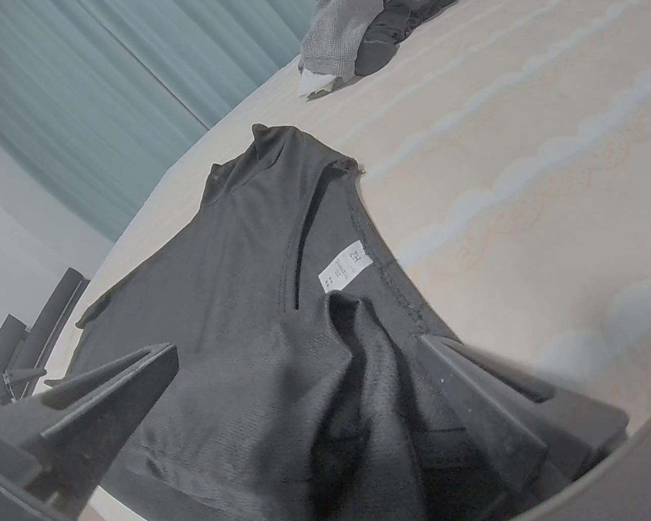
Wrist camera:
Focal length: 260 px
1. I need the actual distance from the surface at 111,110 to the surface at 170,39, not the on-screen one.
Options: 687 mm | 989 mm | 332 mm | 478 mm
687 mm
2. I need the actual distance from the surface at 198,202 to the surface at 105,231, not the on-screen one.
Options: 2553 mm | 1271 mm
2553 mm
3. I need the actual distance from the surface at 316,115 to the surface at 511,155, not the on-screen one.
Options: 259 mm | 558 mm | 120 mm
259 mm
